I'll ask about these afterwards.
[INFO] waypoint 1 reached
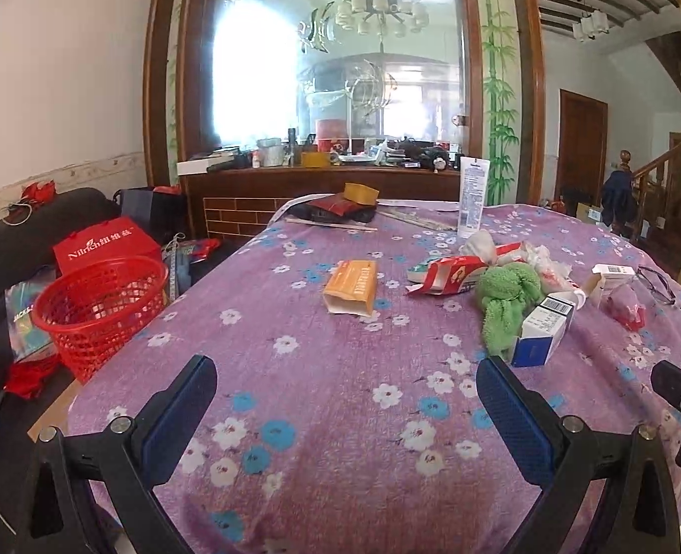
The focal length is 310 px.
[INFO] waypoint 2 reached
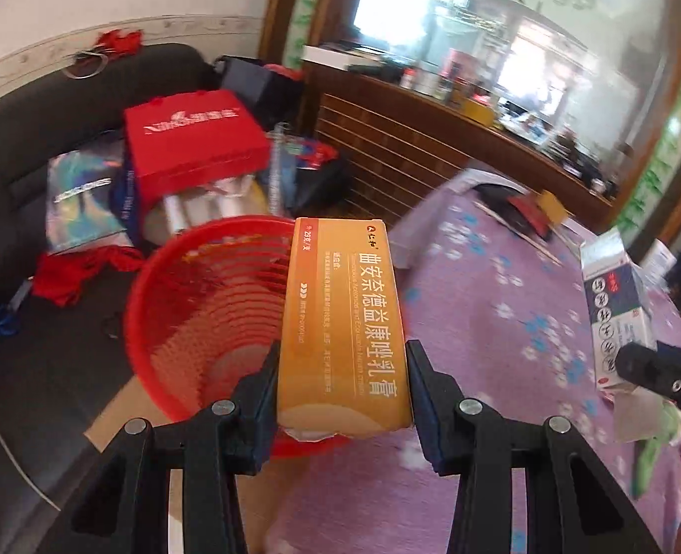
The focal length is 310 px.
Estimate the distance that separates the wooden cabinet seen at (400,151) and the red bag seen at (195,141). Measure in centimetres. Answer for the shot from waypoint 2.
I get 63.8 centimetres.
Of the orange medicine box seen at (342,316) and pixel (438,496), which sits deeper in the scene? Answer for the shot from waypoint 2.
Pixel (438,496), by depth.
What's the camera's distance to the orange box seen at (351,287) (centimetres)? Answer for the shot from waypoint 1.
About 32.9 centimetres from the camera.
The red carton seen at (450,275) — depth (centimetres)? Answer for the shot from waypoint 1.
Estimated at 32.6 centimetres.
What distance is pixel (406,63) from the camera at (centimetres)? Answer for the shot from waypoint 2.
About 82.9 centimetres.
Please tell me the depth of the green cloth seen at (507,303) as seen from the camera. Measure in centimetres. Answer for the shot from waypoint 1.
It's roughly 27.8 centimetres from the lens.
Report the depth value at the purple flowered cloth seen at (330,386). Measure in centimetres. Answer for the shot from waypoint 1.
Roughly 22.7 centimetres from the viewpoint.
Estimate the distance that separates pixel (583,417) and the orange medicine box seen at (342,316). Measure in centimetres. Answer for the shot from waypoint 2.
approx 32.6 centimetres
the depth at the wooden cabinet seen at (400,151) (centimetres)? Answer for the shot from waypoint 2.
Roughly 94.4 centimetres.
